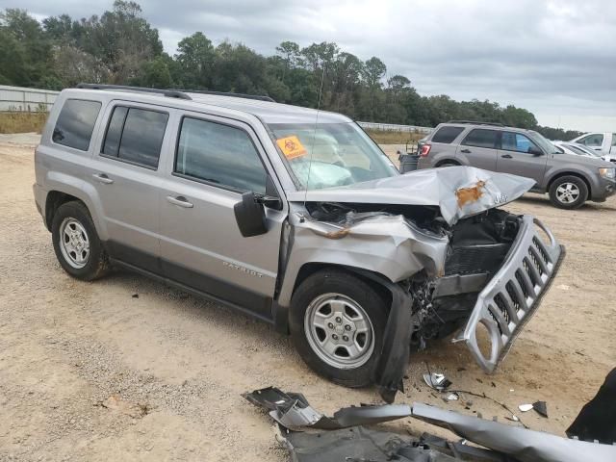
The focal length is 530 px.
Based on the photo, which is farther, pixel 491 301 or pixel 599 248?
pixel 599 248

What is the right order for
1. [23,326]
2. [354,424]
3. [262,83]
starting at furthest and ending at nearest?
[262,83] > [23,326] > [354,424]

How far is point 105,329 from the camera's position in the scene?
174 inches

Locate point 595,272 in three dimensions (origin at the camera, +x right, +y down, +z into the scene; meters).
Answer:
(3.76, 0.55, 6.99)

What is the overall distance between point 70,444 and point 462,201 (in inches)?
112

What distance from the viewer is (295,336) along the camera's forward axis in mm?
3795

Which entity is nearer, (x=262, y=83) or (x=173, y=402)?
(x=173, y=402)

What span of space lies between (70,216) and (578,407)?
4.65 m

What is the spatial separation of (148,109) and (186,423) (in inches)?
107

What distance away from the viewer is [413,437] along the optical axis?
305cm

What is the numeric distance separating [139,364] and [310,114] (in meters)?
2.54

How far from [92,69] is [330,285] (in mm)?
66652

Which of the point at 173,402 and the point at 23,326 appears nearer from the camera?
the point at 173,402

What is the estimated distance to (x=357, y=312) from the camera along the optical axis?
350 centimetres

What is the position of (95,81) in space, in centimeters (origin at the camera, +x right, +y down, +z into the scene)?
(-2237, -1577, 5638)

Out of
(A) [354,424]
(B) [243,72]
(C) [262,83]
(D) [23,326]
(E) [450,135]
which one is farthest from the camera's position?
(E) [450,135]

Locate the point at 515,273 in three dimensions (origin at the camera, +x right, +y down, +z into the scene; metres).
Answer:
(1.42, 0.29, 3.65)

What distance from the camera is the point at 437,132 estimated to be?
45.4 ft

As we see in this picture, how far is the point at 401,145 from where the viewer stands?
2862 centimetres

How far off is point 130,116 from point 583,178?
1105cm

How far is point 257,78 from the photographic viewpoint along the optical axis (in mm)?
8383

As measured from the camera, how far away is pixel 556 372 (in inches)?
163

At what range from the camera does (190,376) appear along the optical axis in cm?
377
